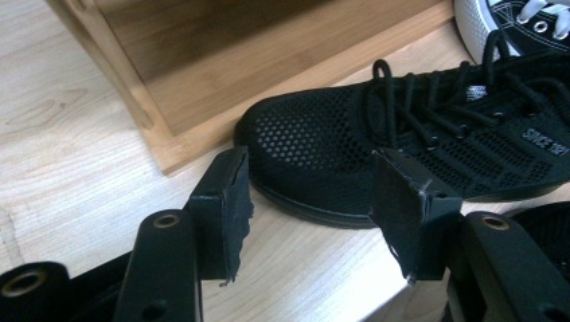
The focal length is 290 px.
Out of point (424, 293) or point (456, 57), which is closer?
point (424, 293)

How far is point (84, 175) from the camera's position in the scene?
0.708 ft

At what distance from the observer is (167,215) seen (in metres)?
0.073

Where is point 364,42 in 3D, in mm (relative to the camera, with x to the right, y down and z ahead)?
(77, -115, 280)

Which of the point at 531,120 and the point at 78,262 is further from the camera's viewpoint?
the point at 78,262

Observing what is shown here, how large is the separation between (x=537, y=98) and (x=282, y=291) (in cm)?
19.0

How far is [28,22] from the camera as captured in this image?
25.7 centimetres

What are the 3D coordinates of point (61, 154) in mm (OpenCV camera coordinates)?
(-170, -5, 219)

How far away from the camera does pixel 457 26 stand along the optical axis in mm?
295

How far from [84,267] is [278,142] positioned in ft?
0.511

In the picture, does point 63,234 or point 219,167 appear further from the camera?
point 63,234

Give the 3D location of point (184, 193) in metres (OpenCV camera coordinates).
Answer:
(-0.075, 0.024, 0.218)

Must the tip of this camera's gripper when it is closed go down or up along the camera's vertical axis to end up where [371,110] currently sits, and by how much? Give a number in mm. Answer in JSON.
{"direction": "up", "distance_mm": 38}

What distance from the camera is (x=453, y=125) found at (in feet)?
0.523

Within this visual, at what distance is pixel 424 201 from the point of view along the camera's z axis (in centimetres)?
7.3

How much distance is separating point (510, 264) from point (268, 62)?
24.0 centimetres

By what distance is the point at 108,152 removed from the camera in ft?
0.732

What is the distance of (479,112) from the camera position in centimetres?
16.0

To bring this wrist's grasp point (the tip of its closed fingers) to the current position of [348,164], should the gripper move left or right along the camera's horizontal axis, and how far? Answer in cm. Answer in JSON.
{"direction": "right", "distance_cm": 2.9}

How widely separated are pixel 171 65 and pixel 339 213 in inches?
7.36

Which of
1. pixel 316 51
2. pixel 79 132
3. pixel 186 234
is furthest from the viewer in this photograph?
pixel 316 51

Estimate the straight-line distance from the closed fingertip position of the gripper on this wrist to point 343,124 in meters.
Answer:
0.077

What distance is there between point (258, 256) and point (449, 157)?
14.0 centimetres

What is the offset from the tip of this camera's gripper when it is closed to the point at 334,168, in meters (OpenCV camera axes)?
(0.020, -0.003, 0.064)

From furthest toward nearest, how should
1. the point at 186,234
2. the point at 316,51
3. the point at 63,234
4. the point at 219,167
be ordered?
the point at 316,51, the point at 63,234, the point at 219,167, the point at 186,234

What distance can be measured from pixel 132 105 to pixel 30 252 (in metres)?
0.121

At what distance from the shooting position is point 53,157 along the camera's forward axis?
218 millimetres
